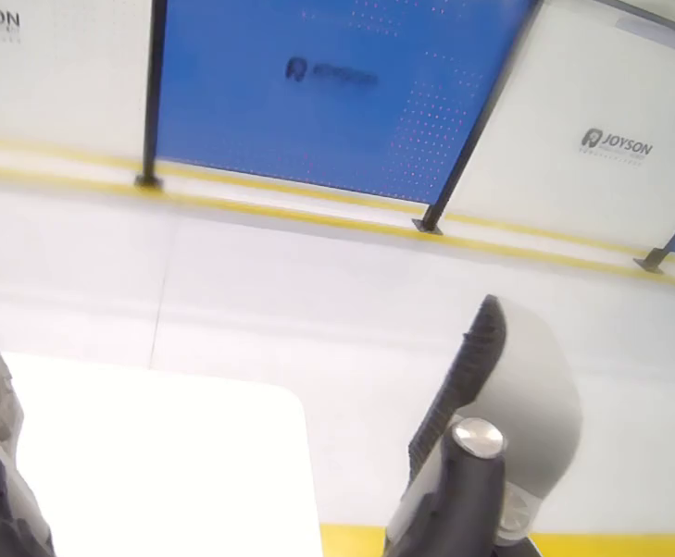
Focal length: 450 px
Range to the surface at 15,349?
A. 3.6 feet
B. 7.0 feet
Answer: A
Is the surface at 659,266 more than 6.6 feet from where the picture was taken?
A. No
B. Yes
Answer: B
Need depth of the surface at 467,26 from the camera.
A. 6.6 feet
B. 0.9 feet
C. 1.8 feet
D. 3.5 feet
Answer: A
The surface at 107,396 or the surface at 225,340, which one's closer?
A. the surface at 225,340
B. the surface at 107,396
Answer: B
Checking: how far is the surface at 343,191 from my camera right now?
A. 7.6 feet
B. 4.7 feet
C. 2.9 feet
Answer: A
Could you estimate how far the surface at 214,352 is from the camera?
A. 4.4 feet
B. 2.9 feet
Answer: A
